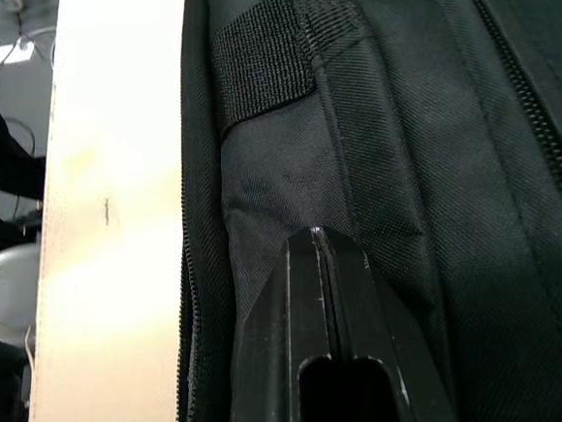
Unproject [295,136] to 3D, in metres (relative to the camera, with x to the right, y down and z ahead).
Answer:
(0.004, -0.022, 0.111)

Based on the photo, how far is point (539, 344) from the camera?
75 millimetres

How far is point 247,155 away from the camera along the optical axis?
0.12 m

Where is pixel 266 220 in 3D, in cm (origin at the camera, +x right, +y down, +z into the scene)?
(-0.4, 0.3, 10.8)

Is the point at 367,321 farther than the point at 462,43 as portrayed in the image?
No

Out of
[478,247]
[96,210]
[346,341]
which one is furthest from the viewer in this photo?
[96,210]

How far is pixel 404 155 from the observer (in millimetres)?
94

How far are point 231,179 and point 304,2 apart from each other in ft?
0.20

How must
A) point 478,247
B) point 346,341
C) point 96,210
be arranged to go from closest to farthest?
point 346,341, point 478,247, point 96,210

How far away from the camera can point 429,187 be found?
0.09m

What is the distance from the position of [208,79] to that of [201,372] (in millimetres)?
97

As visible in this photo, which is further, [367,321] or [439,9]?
[439,9]

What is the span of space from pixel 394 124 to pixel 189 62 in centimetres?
7.7

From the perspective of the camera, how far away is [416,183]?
91mm

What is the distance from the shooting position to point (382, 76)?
0.340ft

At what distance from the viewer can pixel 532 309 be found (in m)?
0.08

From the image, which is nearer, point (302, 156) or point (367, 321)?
point (367, 321)

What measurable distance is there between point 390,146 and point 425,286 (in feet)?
0.12

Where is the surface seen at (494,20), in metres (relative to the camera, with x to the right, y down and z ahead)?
(0.059, -0.052, 0.102)

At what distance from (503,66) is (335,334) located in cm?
8.4

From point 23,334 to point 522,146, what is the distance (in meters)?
0.39

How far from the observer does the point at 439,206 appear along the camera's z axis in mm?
89

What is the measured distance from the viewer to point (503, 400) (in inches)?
2.92
